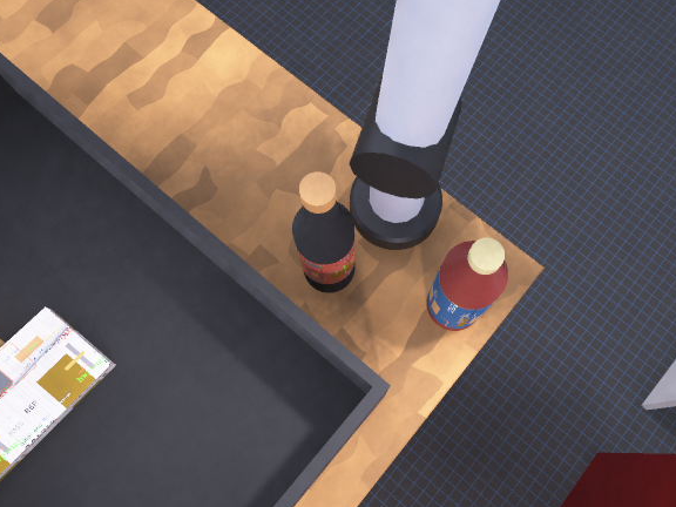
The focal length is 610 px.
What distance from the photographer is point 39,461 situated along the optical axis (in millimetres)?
665

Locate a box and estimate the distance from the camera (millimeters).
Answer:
(4, 411), 629 millimeters

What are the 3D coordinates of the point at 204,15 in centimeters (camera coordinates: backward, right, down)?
(-83.4, -17.6, -31.6)

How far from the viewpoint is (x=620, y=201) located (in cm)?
138.8

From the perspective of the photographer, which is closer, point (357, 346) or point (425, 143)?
point (425, 143)

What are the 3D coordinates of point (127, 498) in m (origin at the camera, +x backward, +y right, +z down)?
(-0.651, -0.218, 0.254)

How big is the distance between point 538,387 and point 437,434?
0.776 feet

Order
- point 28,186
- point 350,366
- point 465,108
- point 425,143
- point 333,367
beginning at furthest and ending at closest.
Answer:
point 465,108 → point 28,186 → point 333,367 → point 350,366 → point 425,143

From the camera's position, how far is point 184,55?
2.676ft

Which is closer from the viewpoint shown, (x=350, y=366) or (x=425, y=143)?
(x=425, y=143)

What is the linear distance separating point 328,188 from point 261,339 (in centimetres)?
25.7

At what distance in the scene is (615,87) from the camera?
4.853 ft

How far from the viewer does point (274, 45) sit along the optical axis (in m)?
1.538

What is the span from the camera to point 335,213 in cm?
53.4

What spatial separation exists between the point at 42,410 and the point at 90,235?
207 millimetres

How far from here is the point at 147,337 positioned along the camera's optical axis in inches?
27.61

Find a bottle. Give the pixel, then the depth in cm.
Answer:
(324, 235), 55.6 cm

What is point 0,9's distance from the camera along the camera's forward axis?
84.3 centimetres

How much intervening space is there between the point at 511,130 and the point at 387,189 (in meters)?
0.969
